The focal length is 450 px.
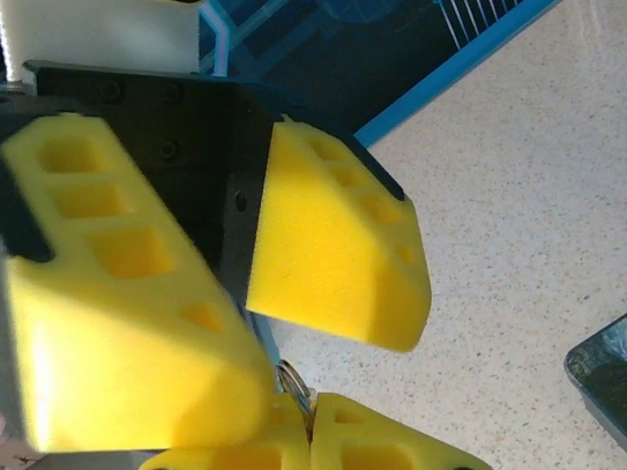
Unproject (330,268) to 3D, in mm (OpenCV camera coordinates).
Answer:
(4, 8, 111)

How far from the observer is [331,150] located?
0.12 m

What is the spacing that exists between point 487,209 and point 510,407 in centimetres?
22.5

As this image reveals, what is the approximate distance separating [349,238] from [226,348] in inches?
2.00

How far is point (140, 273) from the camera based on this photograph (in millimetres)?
71

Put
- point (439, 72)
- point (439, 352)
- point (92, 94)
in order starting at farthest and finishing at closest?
point (439, 72) > point (439, 352) > point (92, 94)

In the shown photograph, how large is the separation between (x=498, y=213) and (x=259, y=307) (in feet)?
1.43

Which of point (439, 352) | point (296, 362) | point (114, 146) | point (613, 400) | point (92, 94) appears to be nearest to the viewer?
point (114, 146)

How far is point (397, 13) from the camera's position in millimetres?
699

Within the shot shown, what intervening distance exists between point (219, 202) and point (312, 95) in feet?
2.05

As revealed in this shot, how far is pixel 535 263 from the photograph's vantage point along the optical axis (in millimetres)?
445

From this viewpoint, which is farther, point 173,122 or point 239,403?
point 173,122

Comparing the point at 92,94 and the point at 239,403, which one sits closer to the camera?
the point at 239,403

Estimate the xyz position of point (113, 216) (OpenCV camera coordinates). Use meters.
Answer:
(-0.031, -0.003, 0.070)

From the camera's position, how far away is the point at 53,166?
7.7 cm

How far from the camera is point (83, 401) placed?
6.1cm

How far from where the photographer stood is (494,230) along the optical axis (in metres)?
0.49

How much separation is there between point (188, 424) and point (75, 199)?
0.04 metres

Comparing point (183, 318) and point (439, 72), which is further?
point (439, 72)

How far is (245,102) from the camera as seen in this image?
0.13 metres

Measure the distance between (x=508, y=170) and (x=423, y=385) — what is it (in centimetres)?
27.3

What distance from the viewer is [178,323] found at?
0.199ft

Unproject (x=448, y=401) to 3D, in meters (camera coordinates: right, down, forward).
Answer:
(0.123, 0.151, 0.407)
